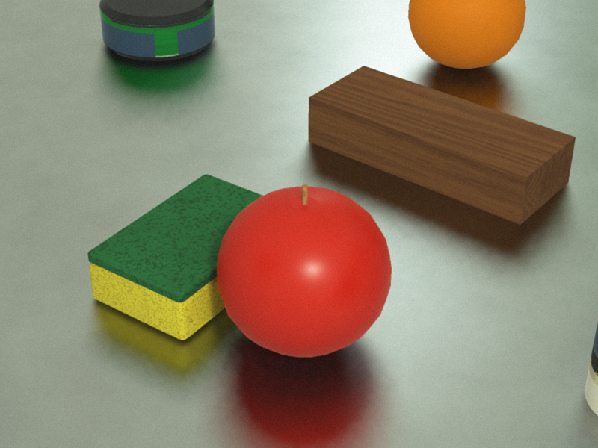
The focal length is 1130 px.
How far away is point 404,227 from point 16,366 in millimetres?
232

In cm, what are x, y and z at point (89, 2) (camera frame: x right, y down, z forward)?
(-17.1, -18.1, 91.9)

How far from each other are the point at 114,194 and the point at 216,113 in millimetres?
117

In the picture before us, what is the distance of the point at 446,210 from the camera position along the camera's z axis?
0.660 meters

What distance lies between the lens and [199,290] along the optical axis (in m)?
0.553

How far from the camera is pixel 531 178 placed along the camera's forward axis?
636 mm

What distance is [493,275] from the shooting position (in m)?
0.606

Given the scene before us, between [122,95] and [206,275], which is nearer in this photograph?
[206,275]

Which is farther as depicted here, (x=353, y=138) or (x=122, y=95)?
(x=122, y=95)

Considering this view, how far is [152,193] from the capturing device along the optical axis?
67.4 centimetres

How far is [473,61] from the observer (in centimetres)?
79.1

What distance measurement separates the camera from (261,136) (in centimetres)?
73.4

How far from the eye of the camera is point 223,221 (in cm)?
59.5

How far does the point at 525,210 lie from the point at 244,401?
0.714 ft

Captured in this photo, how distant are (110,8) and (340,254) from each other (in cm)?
39.0

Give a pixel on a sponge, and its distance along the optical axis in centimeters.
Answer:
[170, 258], 56.6 centimeters

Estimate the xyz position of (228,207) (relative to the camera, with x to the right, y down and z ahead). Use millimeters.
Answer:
(-38, -9, 606)

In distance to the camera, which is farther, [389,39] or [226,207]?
[389,39]
